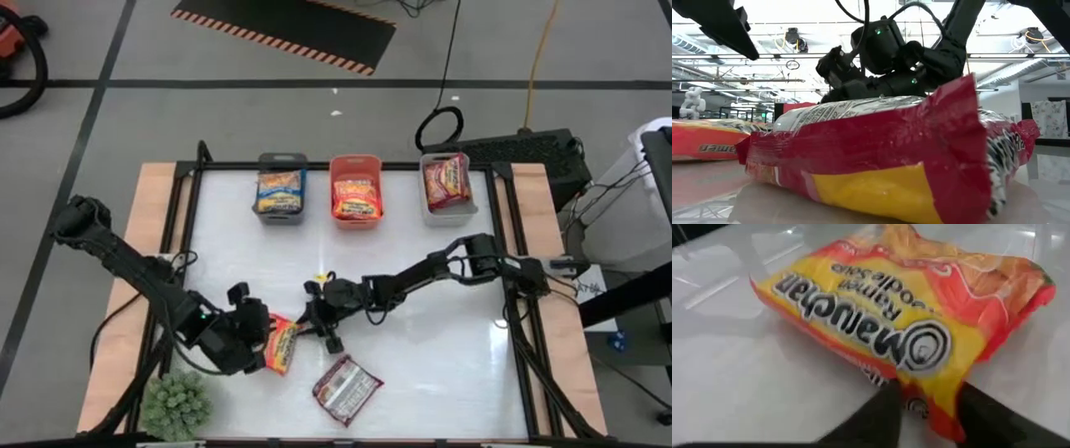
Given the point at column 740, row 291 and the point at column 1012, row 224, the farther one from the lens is the point at column 1012, row 224.
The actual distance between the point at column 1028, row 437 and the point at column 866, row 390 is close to 7.7 centimetres.
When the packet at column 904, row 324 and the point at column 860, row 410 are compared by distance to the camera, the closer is the point at column 860, row 410.
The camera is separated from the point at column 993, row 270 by 11.8 centimetres.
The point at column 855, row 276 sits 13.1 centimetres from the camera.
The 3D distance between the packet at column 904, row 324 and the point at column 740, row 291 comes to 14.2 centimetres.
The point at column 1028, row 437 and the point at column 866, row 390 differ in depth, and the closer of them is the point at column 1028, row 437.
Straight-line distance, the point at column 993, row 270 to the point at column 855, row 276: 6.5 centimetres.
